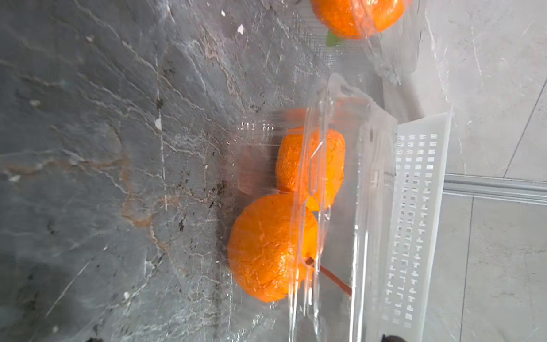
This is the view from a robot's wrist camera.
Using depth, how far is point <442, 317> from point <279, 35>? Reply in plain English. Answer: The distance is about 0.66m.
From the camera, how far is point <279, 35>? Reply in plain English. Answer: That's 0.21m.
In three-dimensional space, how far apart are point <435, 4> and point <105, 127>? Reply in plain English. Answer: Approximately 0.49m.
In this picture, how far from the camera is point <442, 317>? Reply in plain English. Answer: It's about 0.64m away.
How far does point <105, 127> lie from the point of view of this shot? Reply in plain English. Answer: That's 0.10m.
